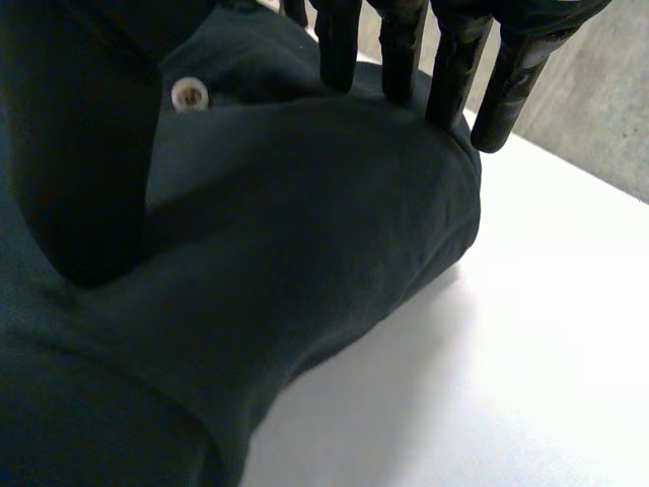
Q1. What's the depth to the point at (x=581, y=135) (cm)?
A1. 51.1 centimetres

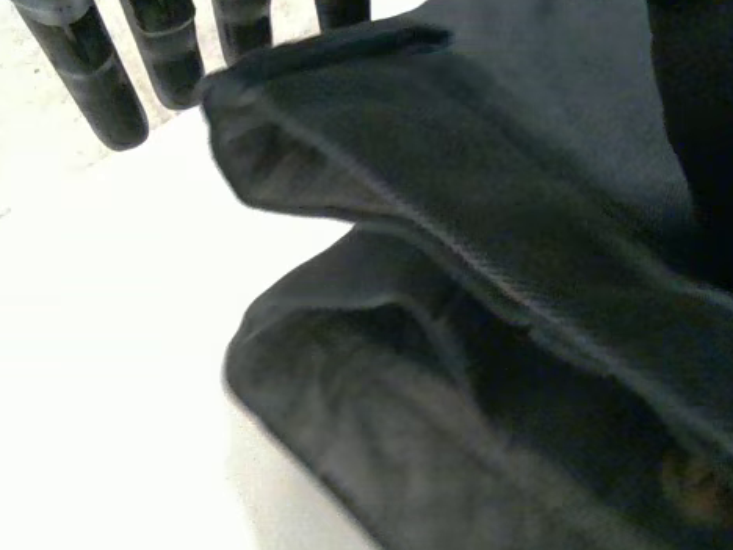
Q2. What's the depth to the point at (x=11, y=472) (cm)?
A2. 31.3 centimetres

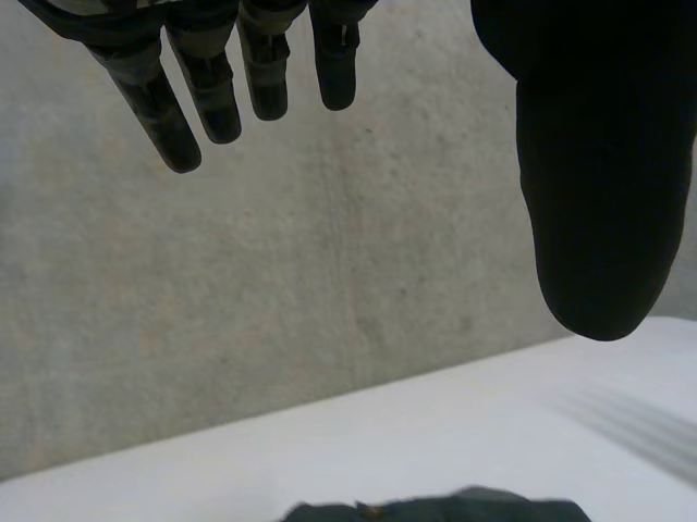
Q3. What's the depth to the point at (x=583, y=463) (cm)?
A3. 43.8 centimetres

